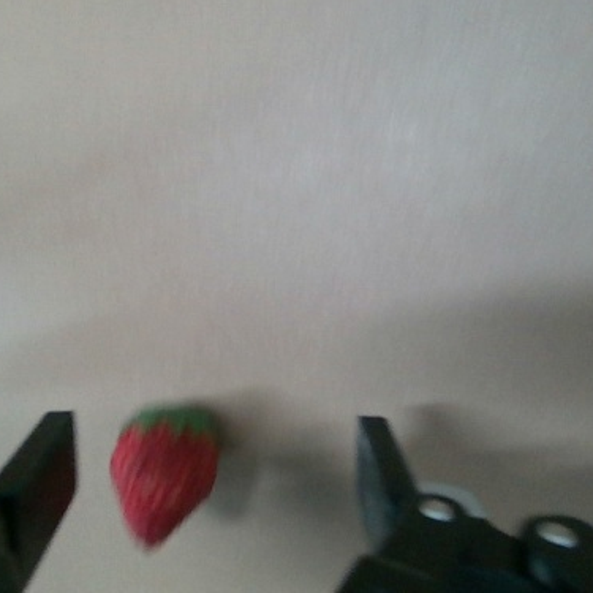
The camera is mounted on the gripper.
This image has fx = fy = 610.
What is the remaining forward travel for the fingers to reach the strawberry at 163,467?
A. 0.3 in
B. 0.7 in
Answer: B
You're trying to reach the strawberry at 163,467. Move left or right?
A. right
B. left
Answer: B
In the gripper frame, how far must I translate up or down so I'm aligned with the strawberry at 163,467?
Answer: 0.7 in down
